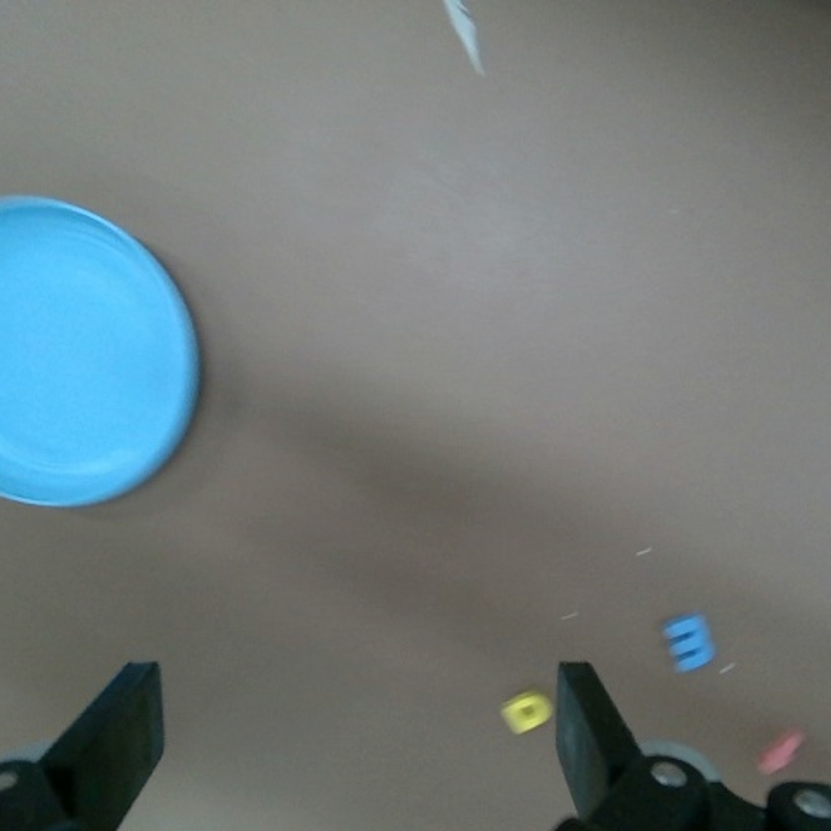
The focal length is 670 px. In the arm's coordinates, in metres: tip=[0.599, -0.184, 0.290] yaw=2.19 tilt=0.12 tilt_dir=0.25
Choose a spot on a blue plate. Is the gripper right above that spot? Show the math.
Blue plate: pixel (42, 350)
Spot straight below the gripper: (407, 428)
Gap right in the picture ≈ -0.244 m
Gap up in the picture ≈ 0.056 m
Picture right, in the arm's axes = (cos(yaw), sin(yaw)) = (cos(2.19), sin(2.19)) = (-0.580, 0.814)
Picture up, in the arm's axes = (-sin(yaw), cos(yaw)) = (-0.814, -0.580)
Move = gap right × picture right + gap up × picture up = -0.244 × (-0.580, 0.814) + 0.056 × (-0.814, -0.580) = (0.096, -0.231) m
Target = tip + move = (0.599, -0.184) + (0.096, -0.231) = (0.695, -0.415) m
Distance to move = √(0.096² + (-0.231)²) = 0.250 m
Lined up (within 0.02 m)? 0.250 ≥ 0.02, so no
